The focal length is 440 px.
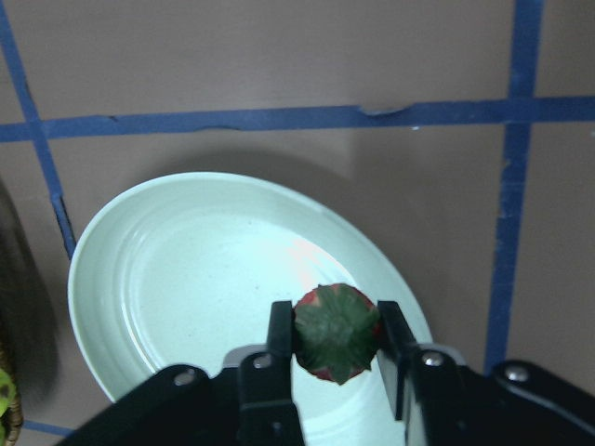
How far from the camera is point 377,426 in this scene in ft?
0.768

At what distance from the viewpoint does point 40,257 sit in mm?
269

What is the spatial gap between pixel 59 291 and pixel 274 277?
150 millimetres

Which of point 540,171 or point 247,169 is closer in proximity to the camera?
point 540,171

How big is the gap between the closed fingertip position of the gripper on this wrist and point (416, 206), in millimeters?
72

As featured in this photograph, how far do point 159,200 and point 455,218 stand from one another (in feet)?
0.456

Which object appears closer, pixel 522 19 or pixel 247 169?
pixel 522 19

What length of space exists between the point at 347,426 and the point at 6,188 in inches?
9.47

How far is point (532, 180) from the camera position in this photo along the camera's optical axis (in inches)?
7.17

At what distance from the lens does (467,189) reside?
190 mm

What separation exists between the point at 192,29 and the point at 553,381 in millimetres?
187

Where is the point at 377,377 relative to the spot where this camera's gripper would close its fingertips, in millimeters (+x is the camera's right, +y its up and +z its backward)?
(27, -43, -69)

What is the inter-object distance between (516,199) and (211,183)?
0.134m

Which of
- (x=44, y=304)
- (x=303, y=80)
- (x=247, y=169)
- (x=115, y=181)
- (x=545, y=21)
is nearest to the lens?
(x=545, y=21)

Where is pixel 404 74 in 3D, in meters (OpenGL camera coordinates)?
(0.041, 0.060, -0.178)

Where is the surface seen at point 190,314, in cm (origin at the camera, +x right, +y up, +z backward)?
(-6.5, -5.3, -24.8)

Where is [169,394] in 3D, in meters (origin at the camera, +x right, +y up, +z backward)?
(-0.031, -0.040, -0.099)

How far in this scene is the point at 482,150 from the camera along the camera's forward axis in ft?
0.597

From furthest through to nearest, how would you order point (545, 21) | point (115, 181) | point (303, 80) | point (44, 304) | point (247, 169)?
point (44, 304), point (115, 181), point (247, 169), point (303, 80), point (545, 21)

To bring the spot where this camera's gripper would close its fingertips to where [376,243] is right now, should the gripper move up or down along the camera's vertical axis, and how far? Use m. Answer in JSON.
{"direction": "up", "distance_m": 0.028}

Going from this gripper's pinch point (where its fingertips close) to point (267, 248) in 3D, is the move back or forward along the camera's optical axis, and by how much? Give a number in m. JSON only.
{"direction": "forward", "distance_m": 0.059}

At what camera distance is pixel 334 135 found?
7.66 inches

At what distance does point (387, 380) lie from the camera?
13.8 centimetres

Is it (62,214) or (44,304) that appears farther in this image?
(44,304)

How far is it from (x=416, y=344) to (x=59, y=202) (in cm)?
21.8

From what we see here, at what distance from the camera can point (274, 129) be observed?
0.656 ft

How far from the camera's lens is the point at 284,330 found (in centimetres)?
13.3
